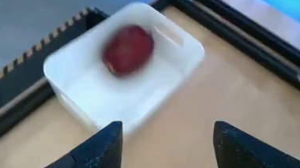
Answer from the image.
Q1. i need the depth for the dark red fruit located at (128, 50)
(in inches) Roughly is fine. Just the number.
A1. 15

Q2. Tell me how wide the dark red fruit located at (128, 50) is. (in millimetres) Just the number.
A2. 83

